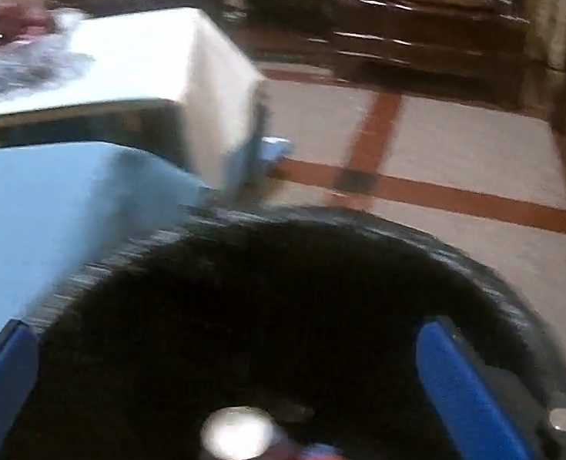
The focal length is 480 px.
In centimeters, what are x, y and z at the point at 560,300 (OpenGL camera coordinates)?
(64.1, -17.4, -94.9)

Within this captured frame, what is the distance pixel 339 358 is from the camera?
1.225 ft

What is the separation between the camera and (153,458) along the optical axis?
353mm

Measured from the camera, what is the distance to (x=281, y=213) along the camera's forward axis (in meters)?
0.349

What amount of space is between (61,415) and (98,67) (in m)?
0.637

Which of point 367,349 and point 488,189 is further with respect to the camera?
point 488,189

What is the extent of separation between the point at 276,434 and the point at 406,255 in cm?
20.0

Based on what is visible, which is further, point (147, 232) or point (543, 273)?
point (543, 273)

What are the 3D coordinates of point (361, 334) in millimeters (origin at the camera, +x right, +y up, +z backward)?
(61, -80, -357)

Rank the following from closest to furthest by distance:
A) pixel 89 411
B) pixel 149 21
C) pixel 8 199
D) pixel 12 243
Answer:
1. pixel 89 411
2. pixel 12 243
3. pixel 8 199
4. pixel 149 21

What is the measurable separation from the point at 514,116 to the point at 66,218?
68.59 inches

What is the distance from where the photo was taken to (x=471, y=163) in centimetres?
141.5

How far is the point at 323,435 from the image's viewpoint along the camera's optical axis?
1.321 ft

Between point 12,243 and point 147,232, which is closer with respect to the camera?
point 147,232

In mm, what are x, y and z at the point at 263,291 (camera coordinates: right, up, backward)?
(-14, -47, -357)

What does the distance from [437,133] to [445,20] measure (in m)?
0.478

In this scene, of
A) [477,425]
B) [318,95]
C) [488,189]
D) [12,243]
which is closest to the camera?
[477,425]

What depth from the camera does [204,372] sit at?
1.258 ft

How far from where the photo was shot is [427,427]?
1.105 feet

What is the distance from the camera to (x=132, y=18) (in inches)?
40.17

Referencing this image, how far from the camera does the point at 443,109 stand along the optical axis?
1.718 metres

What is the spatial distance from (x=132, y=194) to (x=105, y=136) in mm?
192

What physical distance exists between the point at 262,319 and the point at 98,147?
288mm
